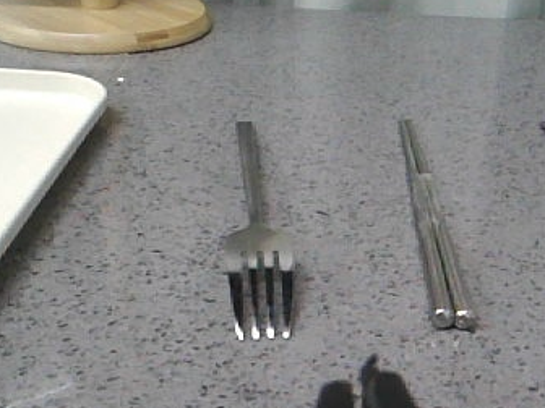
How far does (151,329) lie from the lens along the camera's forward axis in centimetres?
26.1

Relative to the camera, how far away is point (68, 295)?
0.277m

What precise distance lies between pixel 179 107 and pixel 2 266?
0.167m

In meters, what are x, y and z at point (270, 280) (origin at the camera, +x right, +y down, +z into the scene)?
(-0.001, 0.027, 0.279)

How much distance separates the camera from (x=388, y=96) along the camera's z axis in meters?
0.462

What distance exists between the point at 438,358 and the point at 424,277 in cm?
4.8

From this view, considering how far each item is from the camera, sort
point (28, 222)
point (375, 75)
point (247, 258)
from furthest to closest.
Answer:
point (375, 75) → point (28, 222) → point (247, 258)

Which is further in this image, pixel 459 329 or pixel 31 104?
pixel 31 104

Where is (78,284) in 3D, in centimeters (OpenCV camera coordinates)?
(-6.6, 2.8, 28.4)

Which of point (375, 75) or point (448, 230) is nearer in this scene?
point (448, 230)

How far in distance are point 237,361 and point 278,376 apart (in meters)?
0.014

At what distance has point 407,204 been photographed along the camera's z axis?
13.45 inches

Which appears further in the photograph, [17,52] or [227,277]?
[17,52]

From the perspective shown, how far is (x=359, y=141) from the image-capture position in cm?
40.3

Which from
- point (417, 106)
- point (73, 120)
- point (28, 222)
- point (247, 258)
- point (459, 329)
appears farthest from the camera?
point (417, 106)

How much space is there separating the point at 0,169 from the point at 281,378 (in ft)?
0.591

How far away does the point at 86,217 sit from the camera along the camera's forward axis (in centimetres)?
32.5

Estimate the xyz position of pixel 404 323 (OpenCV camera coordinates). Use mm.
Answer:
(44, 40, 264)

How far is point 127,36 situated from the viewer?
51.4 cm

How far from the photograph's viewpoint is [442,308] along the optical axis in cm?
26.6

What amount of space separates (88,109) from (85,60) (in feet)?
0.312

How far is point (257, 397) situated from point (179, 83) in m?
0.273

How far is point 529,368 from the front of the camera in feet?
0.800
